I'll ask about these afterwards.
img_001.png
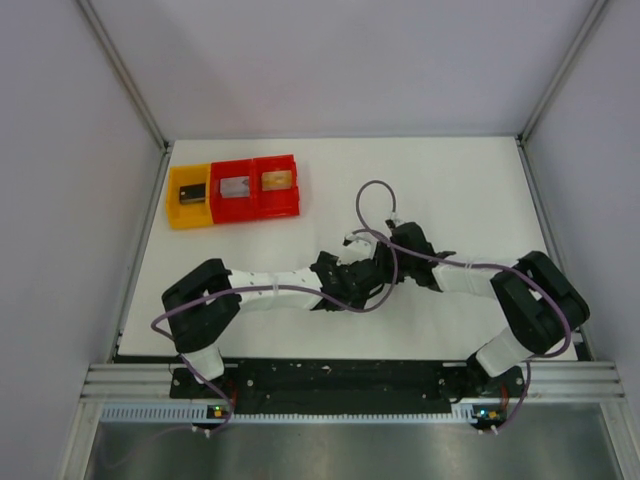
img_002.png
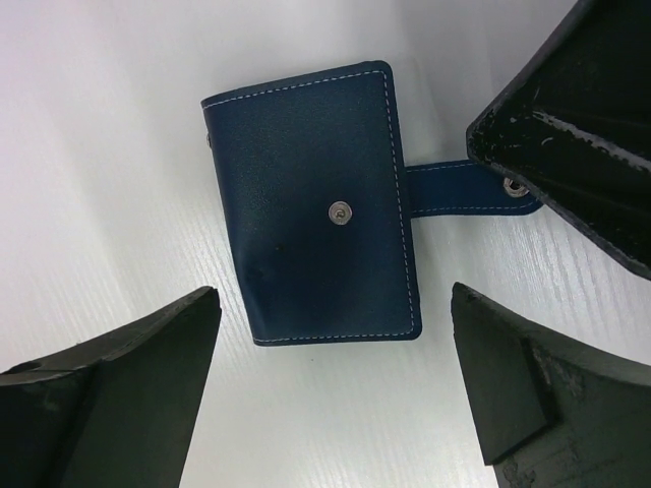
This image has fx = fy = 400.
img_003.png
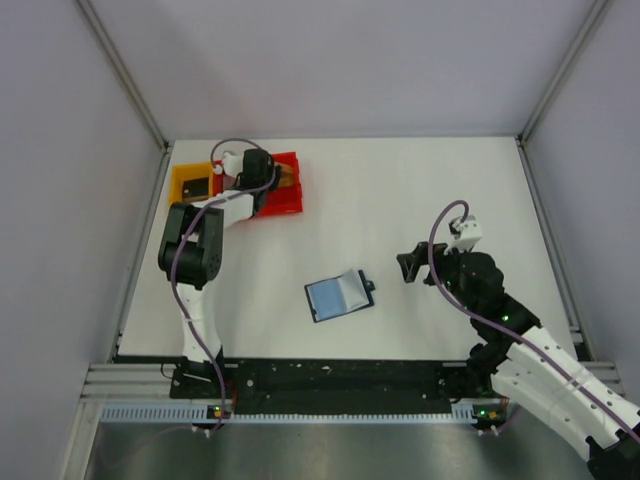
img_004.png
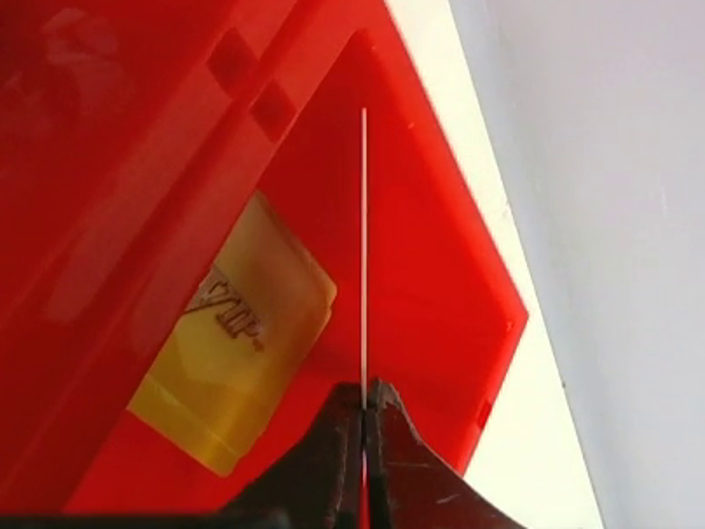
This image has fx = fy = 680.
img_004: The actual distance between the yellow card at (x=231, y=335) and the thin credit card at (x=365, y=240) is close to 4.4 centimetres.
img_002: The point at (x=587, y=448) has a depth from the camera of 6.8 centimetres.
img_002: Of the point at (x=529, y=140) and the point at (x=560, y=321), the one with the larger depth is the point at (x=560, y=321).
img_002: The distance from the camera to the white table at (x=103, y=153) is 18.6 centimetres.
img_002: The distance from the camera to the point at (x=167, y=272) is 19.2 centimetres.
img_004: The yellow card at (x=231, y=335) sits 18.3 centimetres from the camera.
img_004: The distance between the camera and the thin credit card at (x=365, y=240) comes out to 17.7 centimetres.
